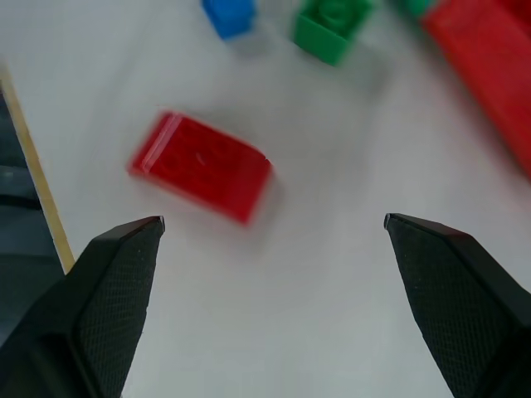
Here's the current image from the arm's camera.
To slide the green block at (327, 24) away from the red block at (187, 157), which way should I push it, left or right, from the camera's view?
Right

With image x growing to the right, if the target is the small blue block at (231, 16) and the gripper is at the green block at (327, 24), is the error (target x minus gripper x) negative or positive?
Negative

